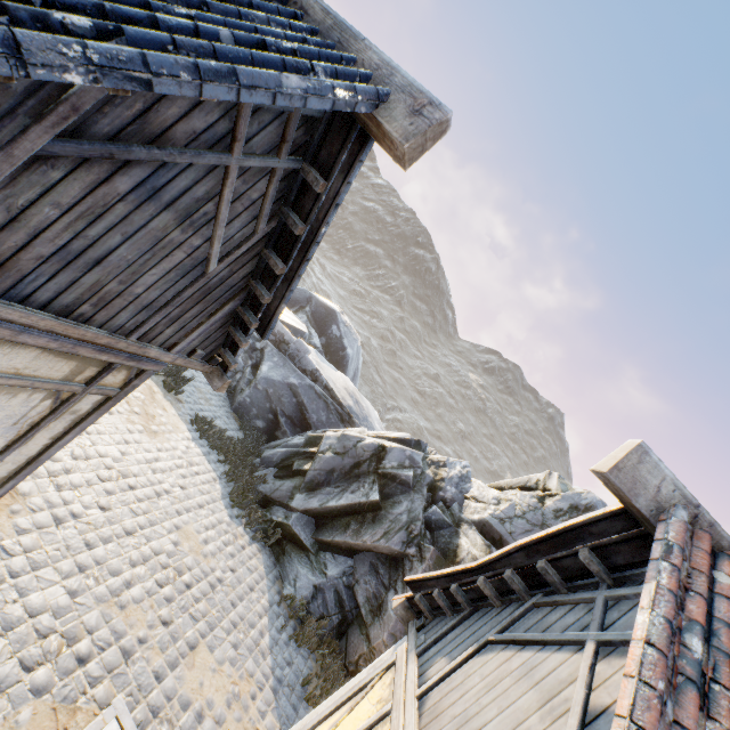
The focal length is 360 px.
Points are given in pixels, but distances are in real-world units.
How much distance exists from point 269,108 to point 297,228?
3.02 feet

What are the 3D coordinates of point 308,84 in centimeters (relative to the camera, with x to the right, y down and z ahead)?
(-31, -154, 201)

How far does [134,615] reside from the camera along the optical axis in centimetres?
506

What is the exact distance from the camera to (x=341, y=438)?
36.5 feet

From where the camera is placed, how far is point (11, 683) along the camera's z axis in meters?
3.60

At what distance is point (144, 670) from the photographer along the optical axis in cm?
470

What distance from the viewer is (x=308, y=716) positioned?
4477 mm

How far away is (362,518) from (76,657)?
6236 mm

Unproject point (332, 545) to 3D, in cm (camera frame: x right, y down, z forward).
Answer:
(-83, 462, 934)

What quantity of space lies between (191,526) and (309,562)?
319 centimetres

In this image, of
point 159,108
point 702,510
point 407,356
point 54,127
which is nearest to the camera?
point 54,127

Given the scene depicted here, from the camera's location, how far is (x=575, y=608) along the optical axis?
9.75 ft

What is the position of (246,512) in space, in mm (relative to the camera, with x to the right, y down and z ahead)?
(-2838, 3551, 8773)

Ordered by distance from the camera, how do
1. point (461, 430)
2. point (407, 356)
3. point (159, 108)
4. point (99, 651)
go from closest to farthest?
point (159, 108), point (99, 651), point (461, 430), point (407, 356)

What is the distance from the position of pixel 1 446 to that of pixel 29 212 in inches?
102

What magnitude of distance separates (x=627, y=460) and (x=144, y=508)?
725 cm

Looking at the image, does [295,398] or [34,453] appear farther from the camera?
[295,398]

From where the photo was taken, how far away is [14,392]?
299 cm

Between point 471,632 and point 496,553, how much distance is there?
0.84 meters

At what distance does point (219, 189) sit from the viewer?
9.01 ft

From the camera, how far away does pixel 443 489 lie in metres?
10.3

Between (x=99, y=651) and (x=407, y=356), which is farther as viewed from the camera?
(x=407, y=356)

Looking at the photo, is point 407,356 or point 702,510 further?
point 407,356
